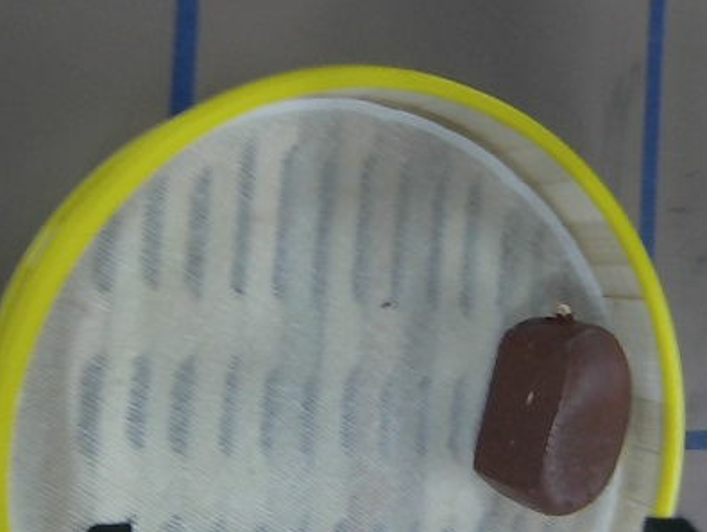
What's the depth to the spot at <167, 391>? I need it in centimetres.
Depth: 29.3 cm.
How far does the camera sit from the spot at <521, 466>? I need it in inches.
The camera is 12.1 in from the spot at <521, 466>.
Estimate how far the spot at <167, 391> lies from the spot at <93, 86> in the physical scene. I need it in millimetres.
Roughly 131 mm in a straight line.
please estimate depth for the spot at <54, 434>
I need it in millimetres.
284 mm.
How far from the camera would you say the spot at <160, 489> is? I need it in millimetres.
292 mm, roughly.
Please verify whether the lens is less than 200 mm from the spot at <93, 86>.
no
